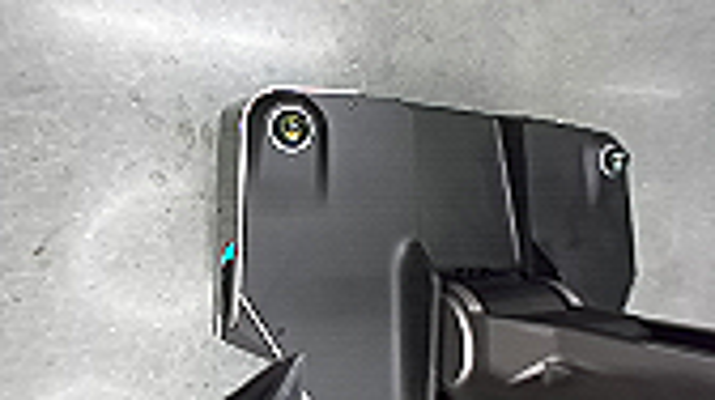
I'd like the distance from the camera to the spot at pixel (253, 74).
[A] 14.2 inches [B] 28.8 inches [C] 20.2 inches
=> [B]
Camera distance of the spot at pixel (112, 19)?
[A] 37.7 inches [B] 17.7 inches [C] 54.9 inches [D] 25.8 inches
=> [D]
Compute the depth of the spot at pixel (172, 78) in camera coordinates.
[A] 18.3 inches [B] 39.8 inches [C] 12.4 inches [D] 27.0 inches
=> [D]
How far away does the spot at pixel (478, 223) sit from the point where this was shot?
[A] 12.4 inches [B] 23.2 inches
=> [B]
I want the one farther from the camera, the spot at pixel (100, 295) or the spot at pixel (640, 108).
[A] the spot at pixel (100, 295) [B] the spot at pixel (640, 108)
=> [B]
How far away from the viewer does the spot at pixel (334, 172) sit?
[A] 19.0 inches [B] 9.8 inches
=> [A]
